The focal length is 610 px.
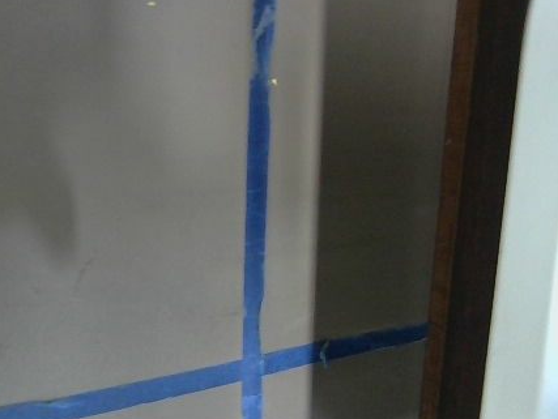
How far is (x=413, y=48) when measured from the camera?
276 millimetres

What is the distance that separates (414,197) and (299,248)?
0.218 feet

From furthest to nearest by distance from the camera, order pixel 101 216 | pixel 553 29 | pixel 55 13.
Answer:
pixel 101 216 > pixel 55 13 > pixel 553 29

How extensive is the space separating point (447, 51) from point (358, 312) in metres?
0.13

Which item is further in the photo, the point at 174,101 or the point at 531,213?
the point at 174,101

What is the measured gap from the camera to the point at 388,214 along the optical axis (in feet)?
0.94

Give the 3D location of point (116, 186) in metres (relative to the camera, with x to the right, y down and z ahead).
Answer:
(-0.059, -0.009, 0.218)

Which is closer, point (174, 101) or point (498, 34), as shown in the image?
point (174, 101)

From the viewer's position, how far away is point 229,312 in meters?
0.25

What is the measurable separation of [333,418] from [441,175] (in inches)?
5.06

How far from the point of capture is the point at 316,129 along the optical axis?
0.845ft

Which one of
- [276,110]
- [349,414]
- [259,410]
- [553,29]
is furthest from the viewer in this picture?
[349,414]

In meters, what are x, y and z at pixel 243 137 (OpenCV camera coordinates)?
(-0.014, -0.029, 0.241)

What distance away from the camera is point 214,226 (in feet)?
0.79

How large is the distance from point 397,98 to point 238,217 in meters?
0.09

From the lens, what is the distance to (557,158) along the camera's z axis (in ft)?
0.46

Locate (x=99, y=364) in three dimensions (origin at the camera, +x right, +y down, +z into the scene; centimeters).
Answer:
(-6.8, 5.9, 22.7)

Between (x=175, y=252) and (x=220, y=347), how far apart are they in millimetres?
48

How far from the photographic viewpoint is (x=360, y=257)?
0.926 ft

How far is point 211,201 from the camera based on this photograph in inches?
9.38

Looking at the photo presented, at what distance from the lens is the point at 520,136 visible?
0.489ft

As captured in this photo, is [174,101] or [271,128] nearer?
[174,101]

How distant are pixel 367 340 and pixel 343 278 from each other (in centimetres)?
3.7
